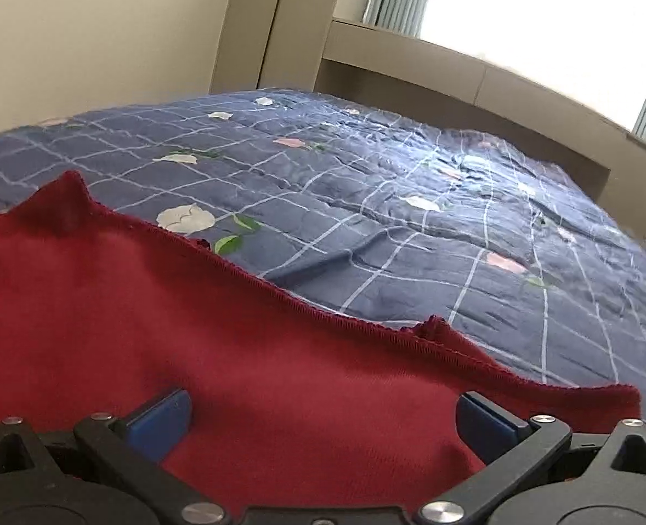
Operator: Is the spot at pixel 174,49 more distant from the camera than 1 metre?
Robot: yes
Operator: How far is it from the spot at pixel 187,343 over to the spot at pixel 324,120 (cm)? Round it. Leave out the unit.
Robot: 73
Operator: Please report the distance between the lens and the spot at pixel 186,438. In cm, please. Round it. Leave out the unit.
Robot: 13
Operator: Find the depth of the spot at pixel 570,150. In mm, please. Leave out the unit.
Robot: 1531
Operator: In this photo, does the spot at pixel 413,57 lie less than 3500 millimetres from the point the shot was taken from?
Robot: yes
